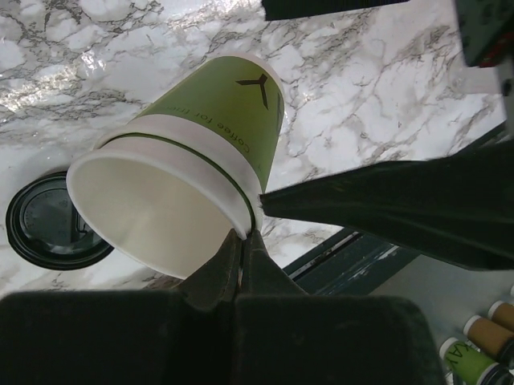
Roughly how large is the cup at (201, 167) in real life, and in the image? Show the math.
True size ~ 12.7 cm
Opposite edges: (103, 238), (284, 108)
Apparent size = sqrt((284 - 103)**2 + (238 - 108)**2) = 223 px
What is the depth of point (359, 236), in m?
0.511
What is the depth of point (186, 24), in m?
0.306
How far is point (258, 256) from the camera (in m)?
0.106
